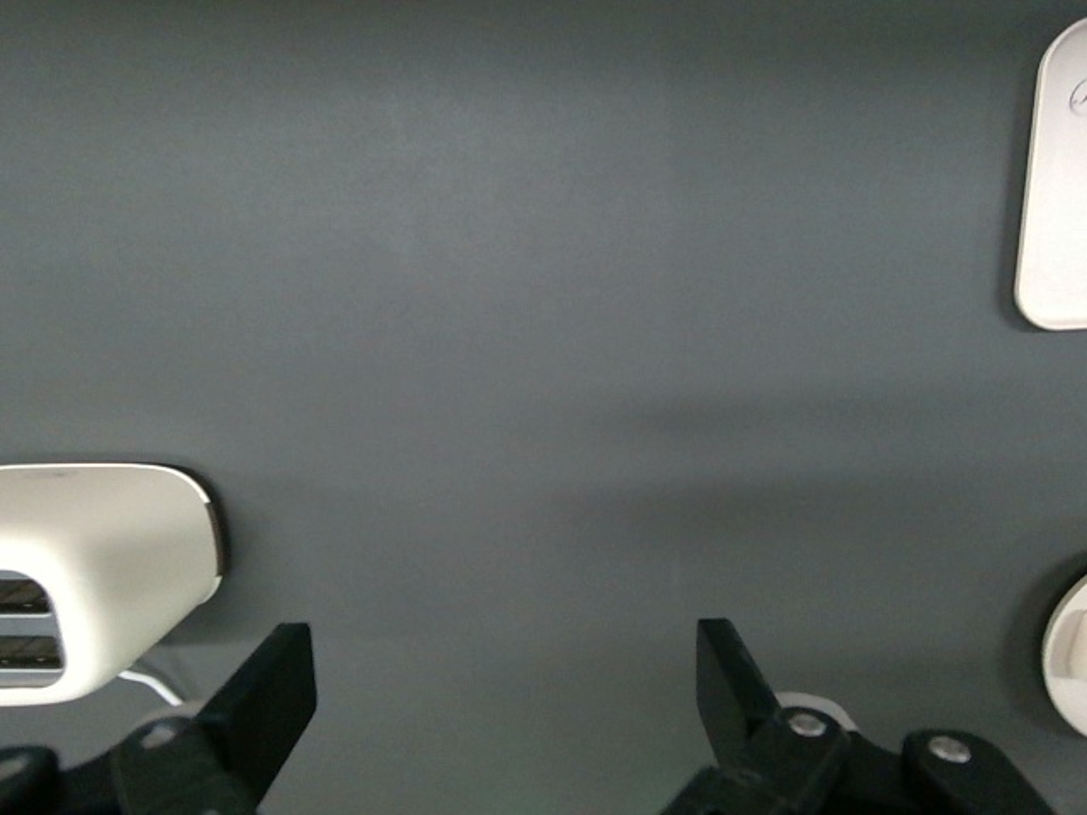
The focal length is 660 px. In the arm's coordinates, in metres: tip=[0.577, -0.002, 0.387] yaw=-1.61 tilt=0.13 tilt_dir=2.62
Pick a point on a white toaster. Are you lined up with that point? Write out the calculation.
White toaster: at (101, 567)
Spot straight below the gripper: (563, 395)
Offset right in the image ≈ -0.310 m
Offset up in the image ≈ -0.091 m
Image right, in the arm's axes = (cos(yaw), sin(yaw)) = (cos(-1.61), sin(-1.61)) = (-0.039, -0.999)
Image up, in the arm's axes = (-sin(yaw), cos(yaw)) = (0.999, -0.039)
Move = offset right · image right + offset up · image up = -0.310 · (-0.039, -0.999) + (-0.091) · (0.999, -0.039) = (-0.079, 0.313) m
Goal = tip + move = (0.577, -0.002) + (-0.079, 0.313) = (0.498, 0.311) m
Distance to move = √((-0.079)² + 0.313²) = 0.323 m
Lined up (within 0.02 m)? 0.323 ≥ 0.02, so no
